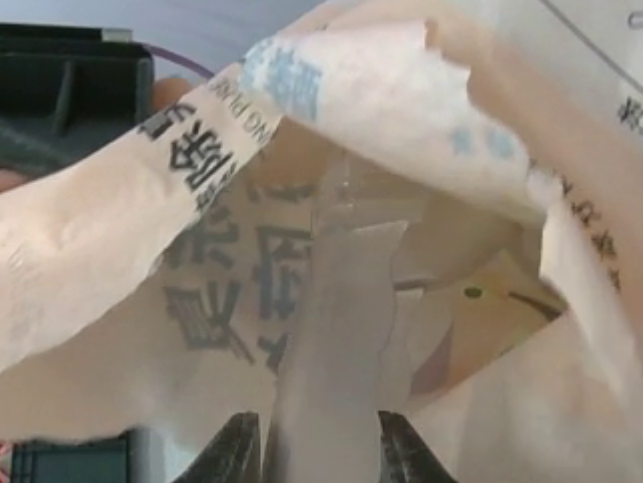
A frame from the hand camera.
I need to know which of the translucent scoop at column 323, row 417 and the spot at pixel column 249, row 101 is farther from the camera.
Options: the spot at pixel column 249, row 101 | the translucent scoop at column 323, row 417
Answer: the spot at pixel column 249, row 101
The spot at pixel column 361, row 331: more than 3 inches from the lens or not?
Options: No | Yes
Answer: Yes
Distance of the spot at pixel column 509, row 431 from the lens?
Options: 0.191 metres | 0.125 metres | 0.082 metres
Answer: 0.125 metres
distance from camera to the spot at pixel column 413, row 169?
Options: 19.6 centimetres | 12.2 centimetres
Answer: 12.2 centimetres
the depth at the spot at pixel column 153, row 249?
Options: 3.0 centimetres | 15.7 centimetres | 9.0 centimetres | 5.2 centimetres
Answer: 15.7 centimetres
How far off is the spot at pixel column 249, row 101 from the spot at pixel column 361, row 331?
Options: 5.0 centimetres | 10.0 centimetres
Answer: 5.0 centimetres
